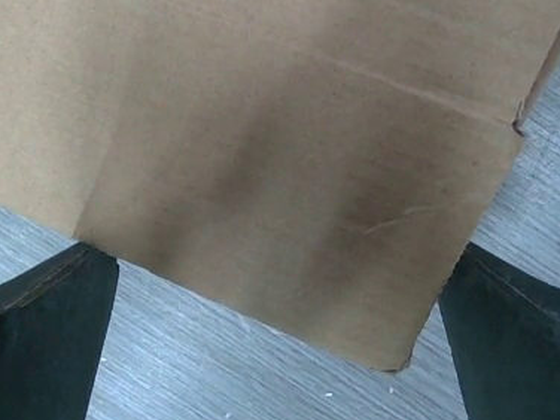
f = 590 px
- the spot at (195, 213) depth from viewpoint (centimeters): 12.7
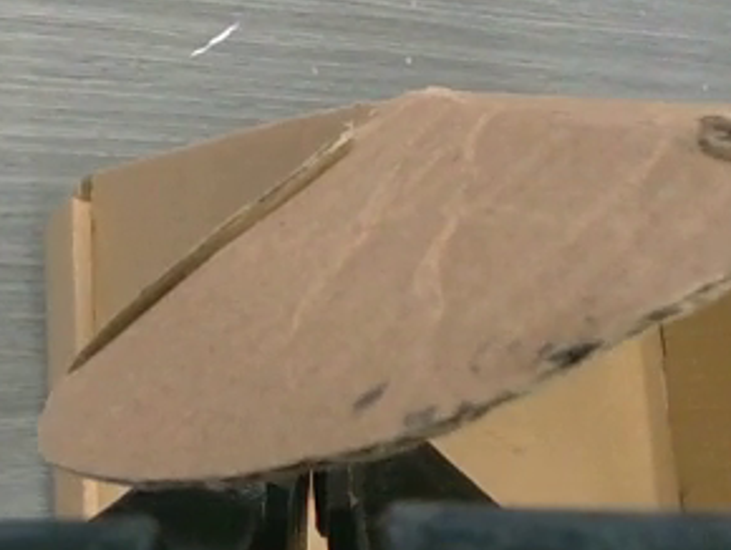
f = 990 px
- the spot at (270, 531) depth from viewpoint (centimeters): 8.5
